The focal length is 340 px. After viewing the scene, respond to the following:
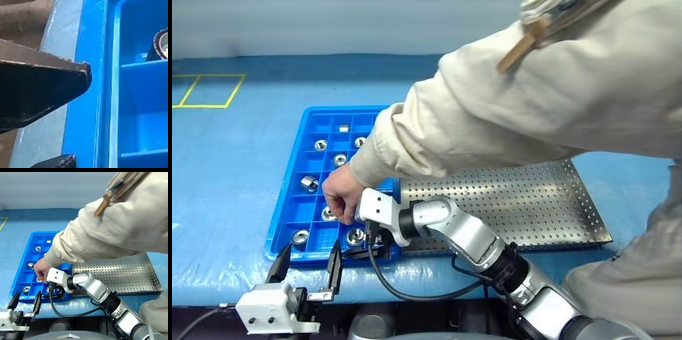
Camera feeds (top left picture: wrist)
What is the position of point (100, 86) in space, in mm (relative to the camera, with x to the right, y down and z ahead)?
(7, 1, 135)

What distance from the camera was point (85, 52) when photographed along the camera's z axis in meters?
0.152

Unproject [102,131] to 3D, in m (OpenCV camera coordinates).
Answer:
(0.007, 0.017, 0.119)

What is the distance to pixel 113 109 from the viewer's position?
0.132m

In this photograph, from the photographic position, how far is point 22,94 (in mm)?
88

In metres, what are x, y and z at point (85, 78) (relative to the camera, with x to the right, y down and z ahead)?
(0.001, -0.001, 0.096)

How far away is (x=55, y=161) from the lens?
8.7cm

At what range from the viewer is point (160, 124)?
6.69 inches

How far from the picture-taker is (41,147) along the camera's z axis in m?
0.188

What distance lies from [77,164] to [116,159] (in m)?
0.015

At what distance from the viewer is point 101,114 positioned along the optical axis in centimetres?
12.5

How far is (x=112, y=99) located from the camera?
13.7 centimetres

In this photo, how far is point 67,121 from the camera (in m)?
0.124
